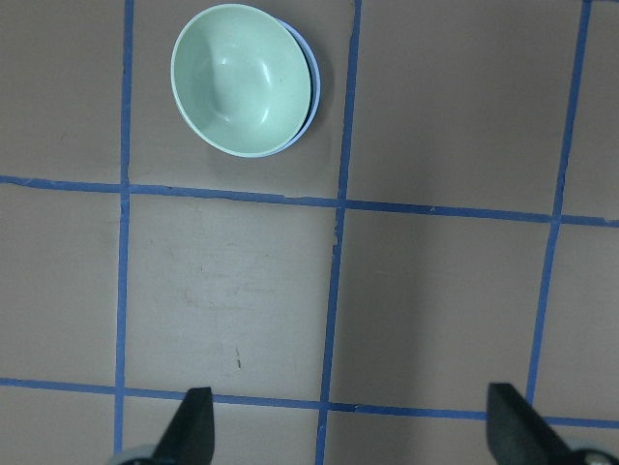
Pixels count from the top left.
Q: will need to grip the green bowl, how wide is it
Tell me briefly.
A: Just about 139 mm.
Q: The green bowl — depth? Tell me briefly.
A: Around 475 mm.
